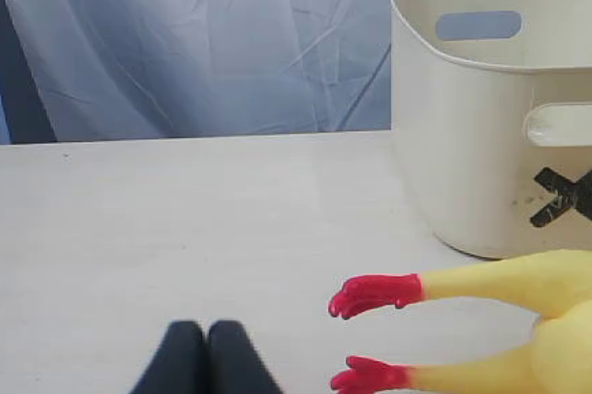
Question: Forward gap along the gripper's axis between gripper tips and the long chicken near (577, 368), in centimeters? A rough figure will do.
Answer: 16 cm.

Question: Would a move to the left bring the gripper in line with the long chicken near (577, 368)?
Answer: No.

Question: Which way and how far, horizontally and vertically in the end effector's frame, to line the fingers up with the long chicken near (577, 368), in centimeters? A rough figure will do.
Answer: Right by 17 cm, down by 11 cm.

